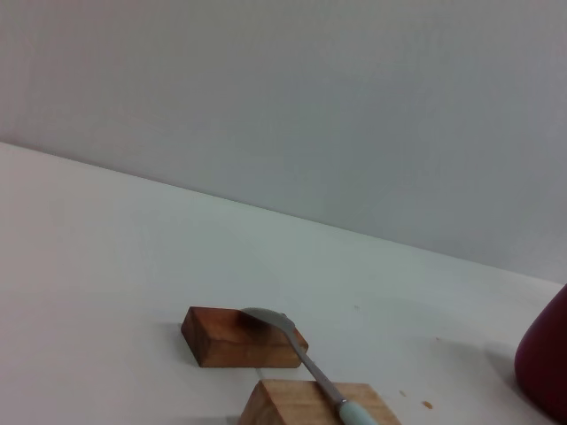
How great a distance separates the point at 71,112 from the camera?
1.416ft

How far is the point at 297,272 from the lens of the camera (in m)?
0.422

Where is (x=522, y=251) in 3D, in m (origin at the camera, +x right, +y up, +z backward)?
(0.321, -0.048, -0.715)

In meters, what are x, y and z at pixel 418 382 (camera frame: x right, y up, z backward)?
(0.087, -0.103, -0.334)

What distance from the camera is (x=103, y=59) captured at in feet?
1.380

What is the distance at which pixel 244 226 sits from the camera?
0.471 metres

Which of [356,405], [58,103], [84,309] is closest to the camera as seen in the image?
[356,405]

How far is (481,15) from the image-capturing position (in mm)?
528

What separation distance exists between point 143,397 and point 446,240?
0.504m

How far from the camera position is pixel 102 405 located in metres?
0.213

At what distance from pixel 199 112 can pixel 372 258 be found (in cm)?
21.9

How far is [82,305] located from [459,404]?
0.225 m

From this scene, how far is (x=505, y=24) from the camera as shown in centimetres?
54.3

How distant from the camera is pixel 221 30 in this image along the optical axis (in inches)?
17.37

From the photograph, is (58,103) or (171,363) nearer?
(171,363)

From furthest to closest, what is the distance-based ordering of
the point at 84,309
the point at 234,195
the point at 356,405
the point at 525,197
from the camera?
the point at 525,197 → the point at 234,195 → the point at 84,309 → the point at 356,405

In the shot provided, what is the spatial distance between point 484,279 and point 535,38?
0.269m

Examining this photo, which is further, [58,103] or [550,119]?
[550,119]

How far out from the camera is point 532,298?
0.637 m

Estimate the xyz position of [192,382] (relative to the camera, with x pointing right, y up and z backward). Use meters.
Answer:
(-0.039, -0.076, -0.247)

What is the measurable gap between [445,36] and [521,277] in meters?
0.356

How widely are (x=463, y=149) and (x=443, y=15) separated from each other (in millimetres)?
153

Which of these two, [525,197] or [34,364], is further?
[525,197]
